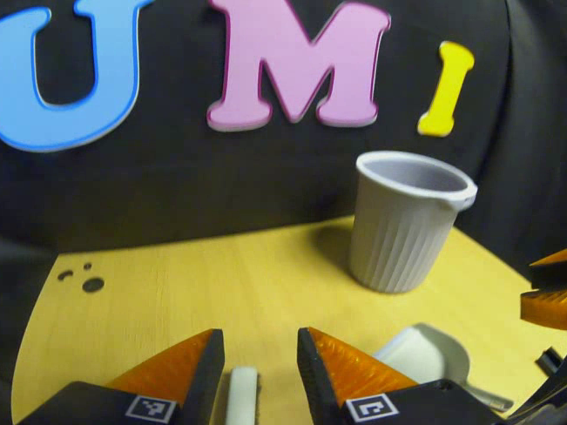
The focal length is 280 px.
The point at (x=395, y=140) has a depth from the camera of 0.510 metres.
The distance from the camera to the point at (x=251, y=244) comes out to 0.618 metres.
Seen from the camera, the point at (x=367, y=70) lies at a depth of 0.410 metres.
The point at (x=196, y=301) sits 0.459 metres from the camera.
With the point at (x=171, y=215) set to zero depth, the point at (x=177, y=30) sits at -0.197 metres.
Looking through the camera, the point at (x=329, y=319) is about 0.428 metres away.
